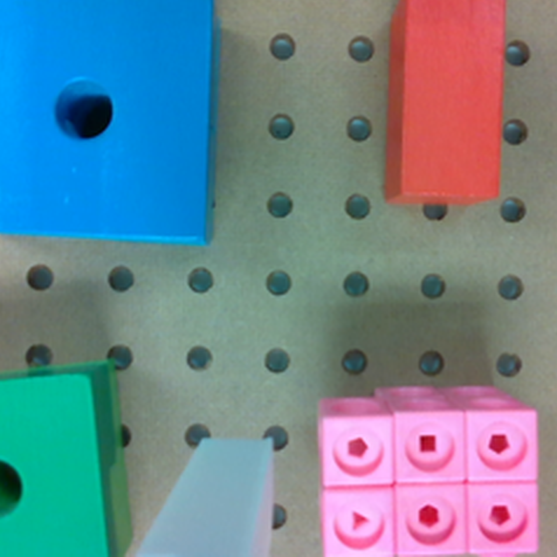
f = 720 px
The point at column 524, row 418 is 0.040 metres above the table.
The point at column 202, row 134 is 0.029 metres above the table.
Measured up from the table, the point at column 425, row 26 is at 0.031 metres.
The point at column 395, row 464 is 0.040 metres above the table.
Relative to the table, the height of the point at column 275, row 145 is 0.000 metres.
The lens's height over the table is 0.233 metres.
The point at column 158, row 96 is 0.029 metres above the table.
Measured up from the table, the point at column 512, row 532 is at 0.038 metres.
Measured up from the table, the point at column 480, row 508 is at 0.038 metres.
